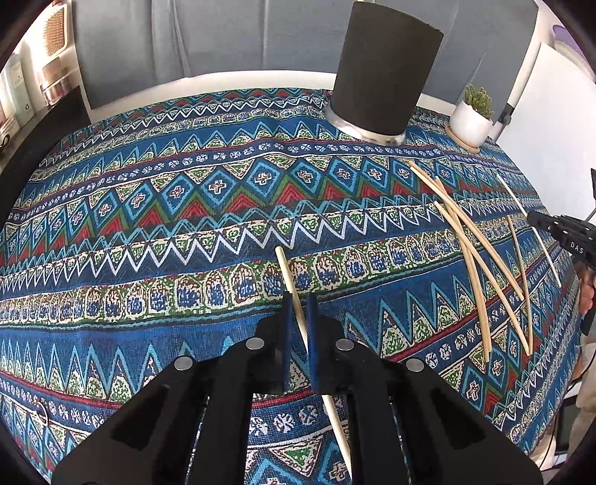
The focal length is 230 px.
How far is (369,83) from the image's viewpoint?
0.629 feet

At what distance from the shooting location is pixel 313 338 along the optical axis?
0.279 ft

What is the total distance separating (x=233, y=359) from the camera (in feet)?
0.23

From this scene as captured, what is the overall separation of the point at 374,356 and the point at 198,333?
0.10 m

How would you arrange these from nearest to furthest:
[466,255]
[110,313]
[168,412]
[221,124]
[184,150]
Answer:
1. [168,412]
2. [110,313]
3. [466,255]
4. [184,150]
5. [221,124]

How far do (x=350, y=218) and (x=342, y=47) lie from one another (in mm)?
397

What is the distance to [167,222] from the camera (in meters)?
0.15

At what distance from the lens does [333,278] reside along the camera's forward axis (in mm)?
144

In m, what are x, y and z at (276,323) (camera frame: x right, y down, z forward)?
(-0.009, 0.034, 0.094)

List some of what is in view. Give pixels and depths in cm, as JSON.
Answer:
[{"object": "loose tan chopsticks", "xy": [468, 243], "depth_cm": 17.1}, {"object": "blue patterned tablecloth", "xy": [149, 224], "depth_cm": 14.6}]

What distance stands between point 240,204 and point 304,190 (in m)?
0.05

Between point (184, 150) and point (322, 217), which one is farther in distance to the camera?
point (184, 150)

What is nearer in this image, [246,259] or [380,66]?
[246,259]

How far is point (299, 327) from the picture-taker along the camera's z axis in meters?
0.12

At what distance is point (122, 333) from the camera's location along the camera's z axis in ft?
0.34

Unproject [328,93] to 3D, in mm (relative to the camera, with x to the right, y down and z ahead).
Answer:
(50, -242, 312)

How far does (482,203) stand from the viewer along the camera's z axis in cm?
21.9

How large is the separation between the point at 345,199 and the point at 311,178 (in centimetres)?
3.4
